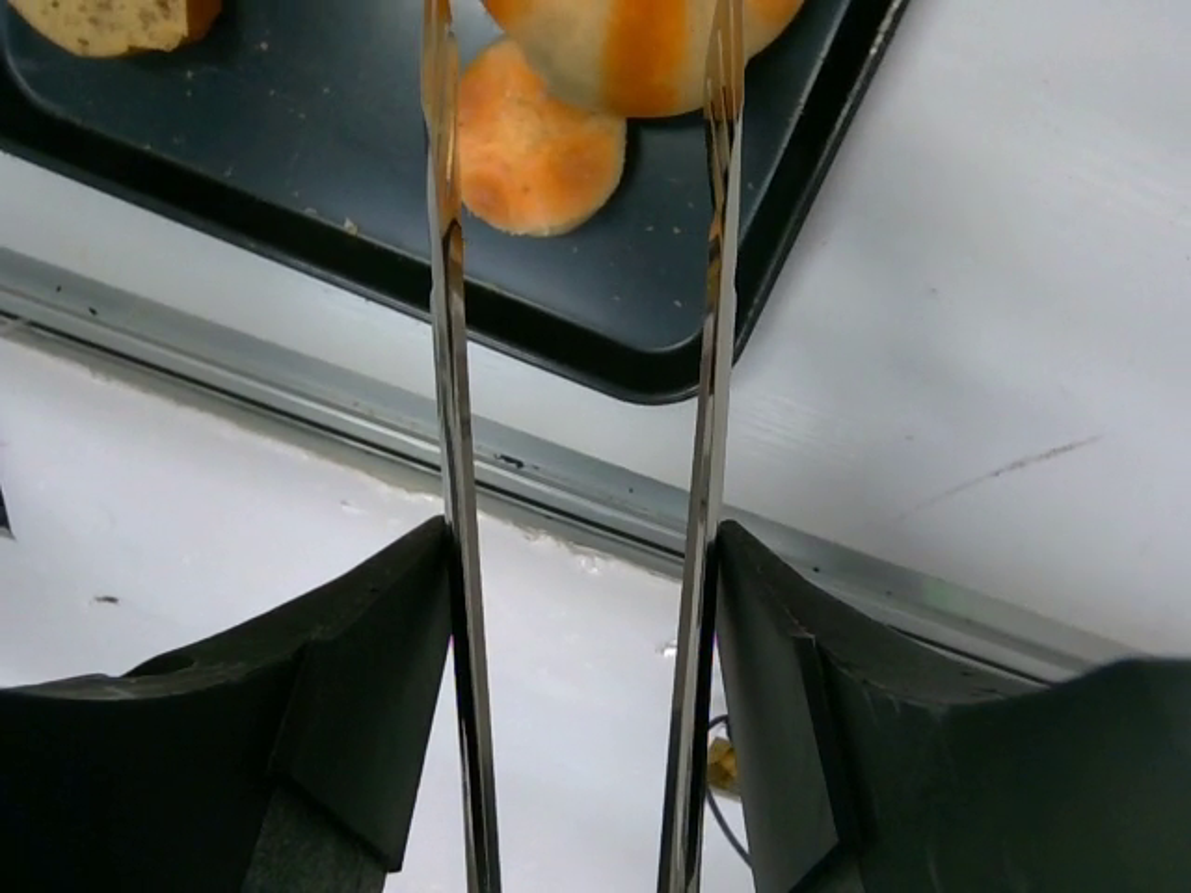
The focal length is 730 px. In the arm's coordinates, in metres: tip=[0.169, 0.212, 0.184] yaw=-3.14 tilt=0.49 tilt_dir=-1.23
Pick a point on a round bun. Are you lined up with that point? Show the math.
Round bun: at (531, 159)
Going straight down, the gripper lands at: (672, 322)
Error right in the picture: about -0.047 m
Error up in the picture: about 0.066 m
Picture right, in the arm's axes = (cos(yaw), sin(yaw)) = (cos(-3.14), sin(-3.14)) = (-1.000, -0.002)
Picture up, in the arm's axes = (-sin(yaw), cos(yaw)) = (0.002, -1.000)
Move = error right * picture right + error up * picture up = -0.047 * (-1.000, -0.002) + 0.066 * (0.002, -1.000) = (0.047, -0.066) m
Goal = tip + move = (0.169, 0.212) + (0.047, -0.066) = (0.216, 0.146) m
Distance to move = sqrt(0.047^2 + (-0.066)^2) = 0.081 m
Lined up (within 0.02 m)? 0.081 >= 0.02, so no
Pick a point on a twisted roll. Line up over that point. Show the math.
Twisted roll: at (631, 38)
Going straight down, the gripper lands at: (672, 322)
Error right in the picture: about -0.007 m
Error up in the picture: about 0.099 m
Picture right, in the arm's axes = (cos(yaw), sin(yaw)) = (cos(-3.14), sin(-3.14)) = (-1.000, -0.002)
Picture up, in the arm's axes = (-sin(yaw), cos(yaw)) = (0.002, -1.000)
Move = error right * picture right + error up * picture up = -0.007 * (-1.000, -0.002) + 0.099 * (0.002, -1.000) = (0.007, -0.099) m
Goal = tip + move = (0.169, 0.212) + (0.007, -0.099) = (0.176, 0.113) m
Distance to move = sqrt(0.007^2 + (-0.099)^2) = 0.099 m
Lined up already (within 0.02 m)? 0.099 >= 0.02, so no
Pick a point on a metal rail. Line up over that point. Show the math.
Metal rail: at (559, 486)
Going straight down, the gripper lands at: (672, 322)
Error right in the picture: about -0.051 m
Error up in the picture: about -0.082 m
Picture right, in the arm's axes = (cos(yaw), sin(yaw)) = (cos(-3.14), sin(-3.14)) = (-1.000, -0.002)
Picture up, in the arm's axes = (-sin(yaw), cos(yaw)) = (0.002, -1.000)
Move = error right * picture right + error up * picture up = -0.051 * (-1.000, -0.002) + (-0.082) * (0.002, -1.000) = (0.051, 0.082) m
Goal = tip + move = (0.169, 0.212) + (0.051, 0.082) = (0.220, 0.294) m
Distance to move = sqrt(0.051^2 + 0.082^2) = 0.097 m
Lined up already (within 0.02 m)? 0.097 >= 0.02, so no
